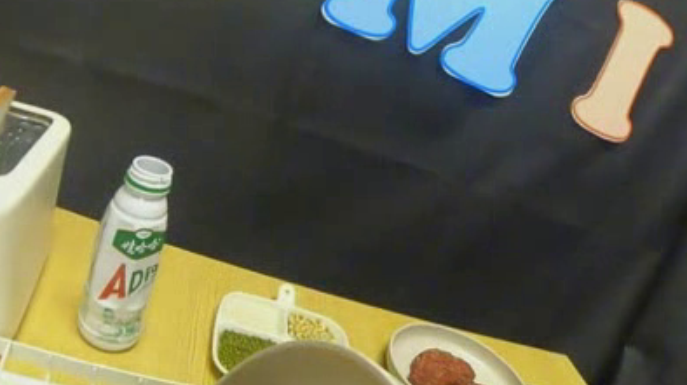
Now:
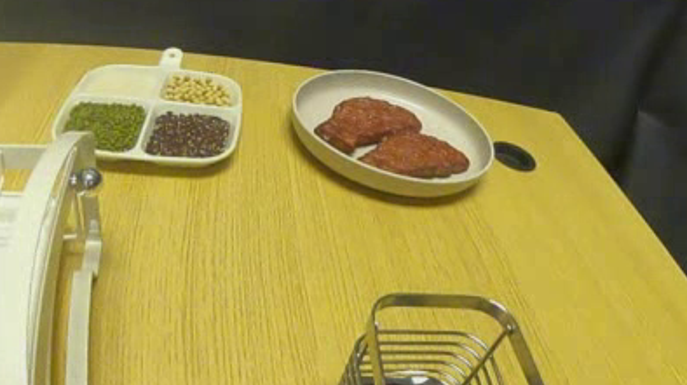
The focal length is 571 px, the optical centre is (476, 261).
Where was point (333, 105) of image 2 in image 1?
[415, 355]
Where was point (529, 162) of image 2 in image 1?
out of view
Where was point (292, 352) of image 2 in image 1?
out of view
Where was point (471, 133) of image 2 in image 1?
[510, 381]
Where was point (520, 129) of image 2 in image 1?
[540, 373]
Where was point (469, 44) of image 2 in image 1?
[497, 283]
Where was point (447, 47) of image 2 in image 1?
[479, 285]
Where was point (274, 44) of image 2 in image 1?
[350, 272]
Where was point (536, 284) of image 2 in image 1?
out of view
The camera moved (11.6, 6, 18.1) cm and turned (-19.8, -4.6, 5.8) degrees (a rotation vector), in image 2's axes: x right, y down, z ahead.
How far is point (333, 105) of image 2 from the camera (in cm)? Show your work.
Match in image 1: (415, 355)
Lens distortion: too large to triangulate
Depth by eye ~ 55.8 cm
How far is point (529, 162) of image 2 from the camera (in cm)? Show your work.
Match in image 1: out of view, so can't triangulate
Depth by eye ~ 64.7 cm
